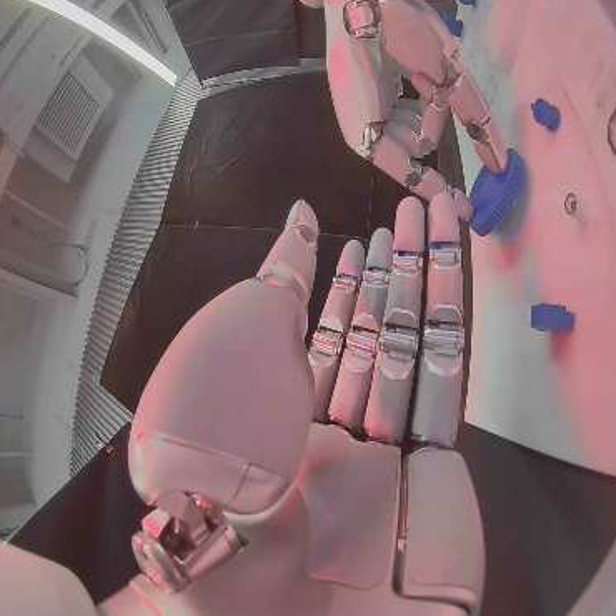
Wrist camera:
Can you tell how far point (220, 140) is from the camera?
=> 947 mm or so.
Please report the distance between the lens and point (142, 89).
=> The depth is 1229 mm.
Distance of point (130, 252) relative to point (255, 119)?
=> Just about 905 mm.
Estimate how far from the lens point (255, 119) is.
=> That's 913 mm.
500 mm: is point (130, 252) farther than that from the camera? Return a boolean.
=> True
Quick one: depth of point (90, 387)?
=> About 888 mm from the camera.
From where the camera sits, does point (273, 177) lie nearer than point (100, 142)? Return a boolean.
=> True
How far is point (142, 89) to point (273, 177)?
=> Around 1747 mm.
